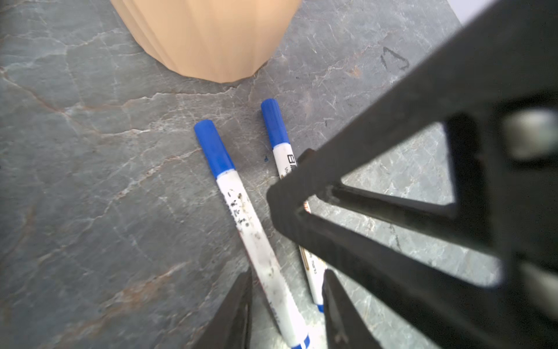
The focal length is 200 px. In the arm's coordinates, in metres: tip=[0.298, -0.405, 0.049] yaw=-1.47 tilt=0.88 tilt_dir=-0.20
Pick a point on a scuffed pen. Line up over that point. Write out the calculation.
Scuffed pen: at (256, 239)
Where the gripper would land: (269, 280)
Error right in the picture ≈ -0.009 m
Error up in the picture ≈ 0.021 m
Picture right, in the arm's axes = (cos(yaw), sin(yaw)) = (cos(-1.47), sin(-1.47)) = (0.101, -0.995)
Picture up, in the arm's axes = (-sin(yaw), cos(yaw)) = (0.995, 0.101)
Move = error right × picture right + error up × picture up = -0.009 × (0.101, -0.995) + 0.021 × (0.995, 0.101) = (0.020, 0.011) m
Goal = tip + move = (0.298, -0.405) + (0.020, 0.011) = (0.318, -0.394) m
Distance to move = √(0.020² + 0.011²) = 0.023 m
Lined up already (within 0.02 m)? 0.023 ≥ 0.02, so no
